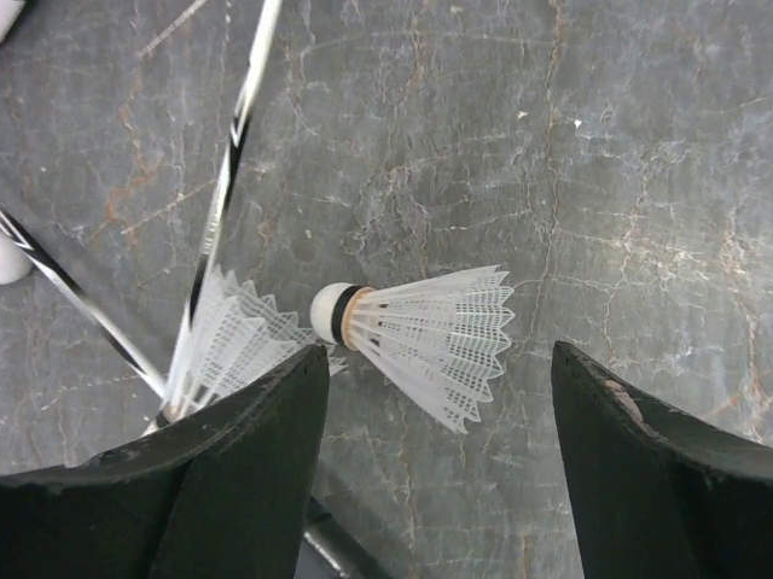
[request] How far should I advance the hand so its fingertips are level with the white shuttlecock at <420, 326>? No need to be exact.
[reply] Approx. 5 cm.
[request] Does the hand's line of travel pass the white shuttlecock at <420, 326> at a distance of 3 cm or less?
[reply] No.
